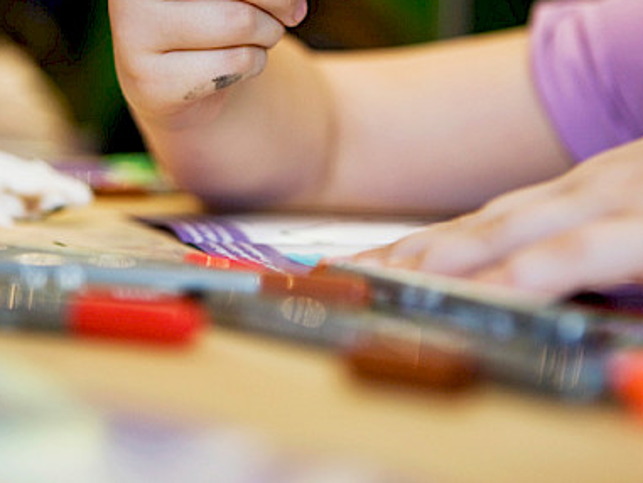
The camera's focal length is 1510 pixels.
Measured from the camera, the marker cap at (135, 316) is 40 centimetres away.
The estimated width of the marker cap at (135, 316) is 1 centimetre.
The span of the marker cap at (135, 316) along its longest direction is 4 centimetres.
